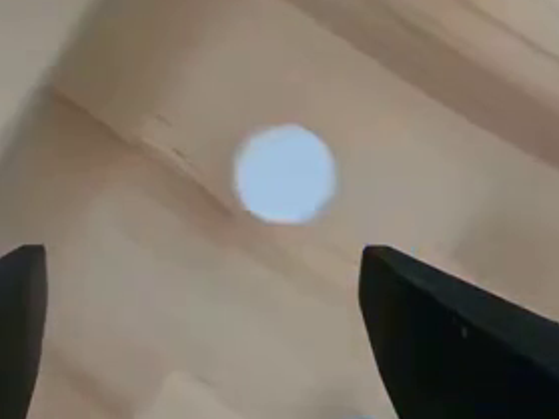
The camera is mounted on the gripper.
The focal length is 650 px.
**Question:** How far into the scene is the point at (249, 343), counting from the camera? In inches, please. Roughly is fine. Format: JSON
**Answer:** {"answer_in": 15}

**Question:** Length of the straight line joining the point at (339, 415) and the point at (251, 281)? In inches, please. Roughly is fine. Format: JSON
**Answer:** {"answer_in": 3}

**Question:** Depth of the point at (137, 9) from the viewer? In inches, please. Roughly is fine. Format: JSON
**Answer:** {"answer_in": 14}

